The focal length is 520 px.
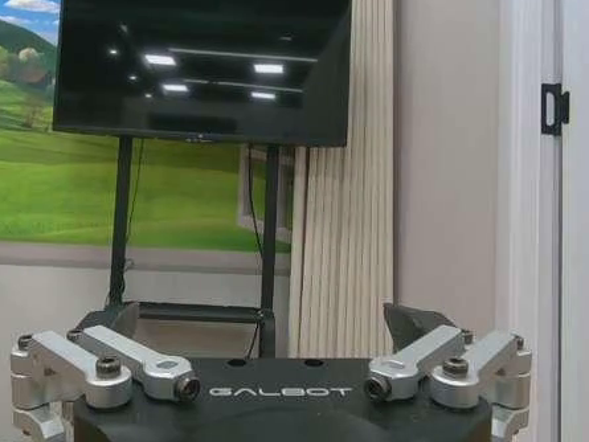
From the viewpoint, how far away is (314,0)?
170.1 centimetres

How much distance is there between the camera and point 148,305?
68.21 inches

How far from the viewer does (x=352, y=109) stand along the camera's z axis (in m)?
1.861

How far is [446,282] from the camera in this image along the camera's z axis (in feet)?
5.183

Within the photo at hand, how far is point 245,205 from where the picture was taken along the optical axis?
1.921 metres

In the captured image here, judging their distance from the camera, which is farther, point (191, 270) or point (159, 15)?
point (191, 270)

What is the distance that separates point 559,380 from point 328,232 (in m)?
0.806

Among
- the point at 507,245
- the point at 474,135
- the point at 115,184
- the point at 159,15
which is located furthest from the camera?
the point at 115,184

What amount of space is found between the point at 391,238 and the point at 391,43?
71.1cm

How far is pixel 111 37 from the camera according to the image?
62.54 inches

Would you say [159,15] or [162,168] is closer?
[159,15]

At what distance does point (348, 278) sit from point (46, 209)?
1.101m

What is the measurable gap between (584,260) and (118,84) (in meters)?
1.383

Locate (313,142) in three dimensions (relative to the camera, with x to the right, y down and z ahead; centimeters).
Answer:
(5.7, -25.9, 170.2)

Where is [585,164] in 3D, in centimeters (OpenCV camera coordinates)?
(68.9, -13.6, 130.4)

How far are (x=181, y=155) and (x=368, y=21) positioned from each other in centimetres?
83.8

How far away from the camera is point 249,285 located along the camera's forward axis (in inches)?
75.68

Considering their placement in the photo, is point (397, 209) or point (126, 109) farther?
point (397, 209)

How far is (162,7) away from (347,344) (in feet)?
4.246

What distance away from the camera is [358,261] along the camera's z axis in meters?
1.850

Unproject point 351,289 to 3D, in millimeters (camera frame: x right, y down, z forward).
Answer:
(191, 234, 1844)

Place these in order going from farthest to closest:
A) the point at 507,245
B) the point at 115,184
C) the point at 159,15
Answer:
the point at 115,184 → the point at 159,15 → the point at 507,245

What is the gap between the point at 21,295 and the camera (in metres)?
1.761
